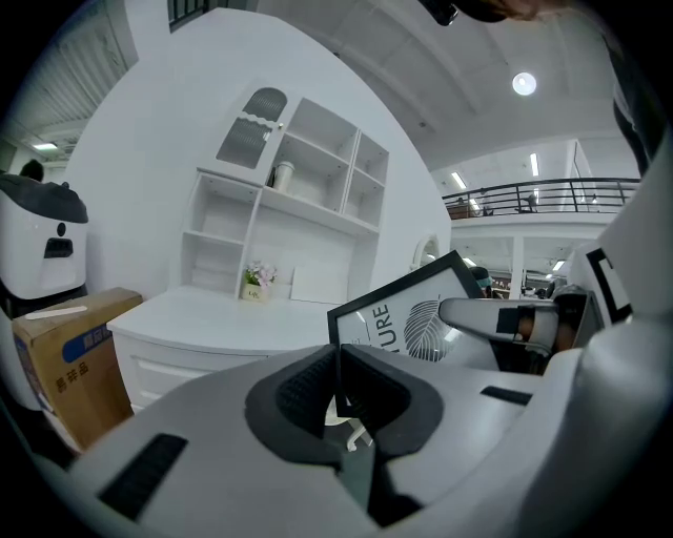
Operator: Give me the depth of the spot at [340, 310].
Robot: 22.9 centimetres.
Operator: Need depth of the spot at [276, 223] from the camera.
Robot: 87.1 centimetres.
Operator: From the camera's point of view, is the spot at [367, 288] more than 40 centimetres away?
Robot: Yes.
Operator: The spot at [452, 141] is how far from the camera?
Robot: 300.7 centimetres.
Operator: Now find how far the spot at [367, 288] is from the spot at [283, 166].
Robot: 81.5 centimetres.
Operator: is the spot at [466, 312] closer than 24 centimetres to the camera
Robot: Yes.
